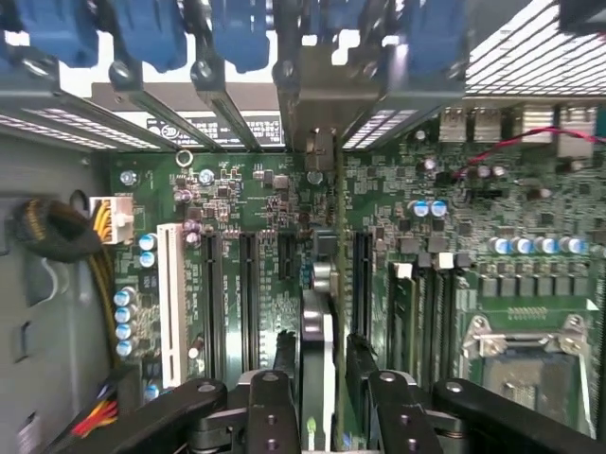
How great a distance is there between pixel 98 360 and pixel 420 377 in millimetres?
176

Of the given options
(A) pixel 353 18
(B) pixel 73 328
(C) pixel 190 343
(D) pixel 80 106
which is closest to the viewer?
(A) pixel 353 18

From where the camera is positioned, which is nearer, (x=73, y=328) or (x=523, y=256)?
(x=73, y=328)

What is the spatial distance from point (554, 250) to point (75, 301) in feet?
0.83

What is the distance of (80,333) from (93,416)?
0.04 metres

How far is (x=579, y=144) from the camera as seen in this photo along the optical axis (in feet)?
0.57

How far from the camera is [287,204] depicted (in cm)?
20.2

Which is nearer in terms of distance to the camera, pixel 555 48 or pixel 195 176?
pixel 555 48

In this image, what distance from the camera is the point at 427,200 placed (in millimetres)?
204

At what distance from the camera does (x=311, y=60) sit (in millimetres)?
91

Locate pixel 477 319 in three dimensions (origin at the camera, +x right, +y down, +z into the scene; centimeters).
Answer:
(9.9, 5.0, 20.9)

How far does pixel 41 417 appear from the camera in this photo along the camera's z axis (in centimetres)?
15.6

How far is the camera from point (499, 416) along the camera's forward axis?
0.09 metres

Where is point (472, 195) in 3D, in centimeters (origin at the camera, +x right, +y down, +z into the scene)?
(9.3, -2.0, 20.3)

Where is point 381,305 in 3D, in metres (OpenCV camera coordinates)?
(0.044, 0.041, 0.207)

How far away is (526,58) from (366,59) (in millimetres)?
65

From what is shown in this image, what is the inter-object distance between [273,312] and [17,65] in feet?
0.51

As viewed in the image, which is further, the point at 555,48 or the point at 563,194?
the point at 563,194

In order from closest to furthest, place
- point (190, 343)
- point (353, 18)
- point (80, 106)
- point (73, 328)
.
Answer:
point (353, 18) < point (80, 106) < point (73, 328) < point (190, 343)

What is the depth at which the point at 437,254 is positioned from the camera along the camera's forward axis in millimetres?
191

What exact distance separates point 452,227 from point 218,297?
0.13 meters

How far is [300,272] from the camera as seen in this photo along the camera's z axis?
20.5 centimetres

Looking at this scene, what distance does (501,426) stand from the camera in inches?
3.31
